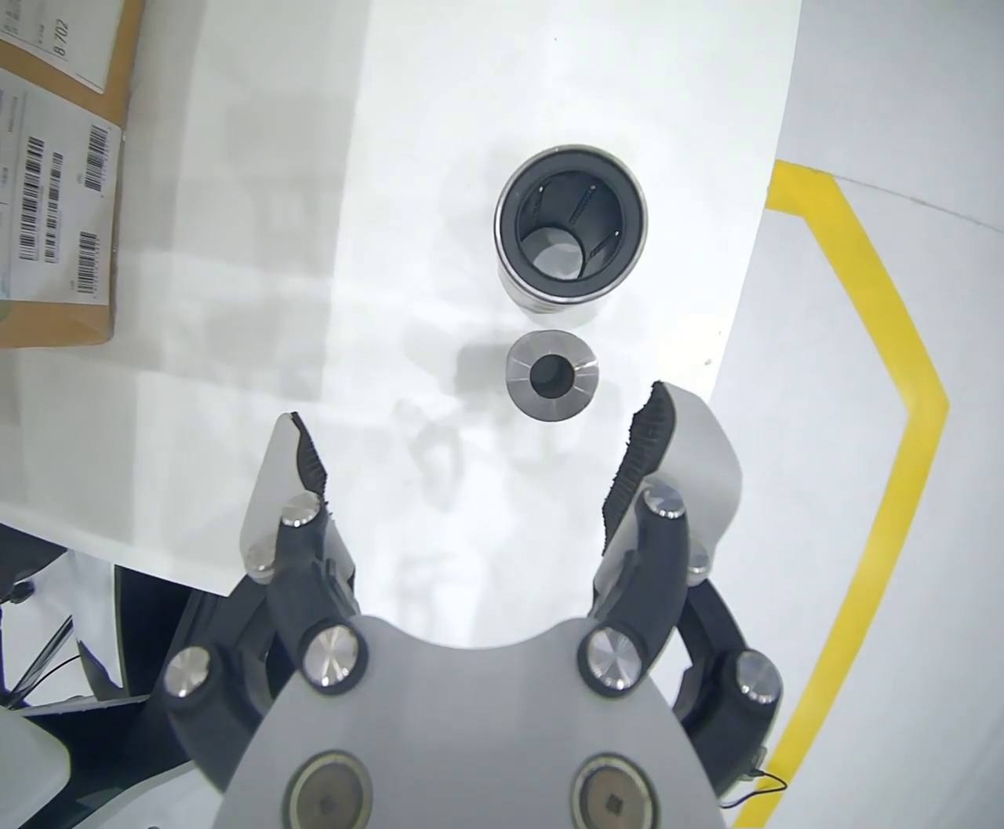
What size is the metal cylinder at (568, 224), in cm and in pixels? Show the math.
True size ≈ 5.1 cm
Opposite edges: (547, 150), (590, 301)
Apparent size = √((590 - 547)² + (301 - 150)²) = 157 px
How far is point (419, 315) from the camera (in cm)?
20.0
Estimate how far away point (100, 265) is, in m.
0.196
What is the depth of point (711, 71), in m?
0.166
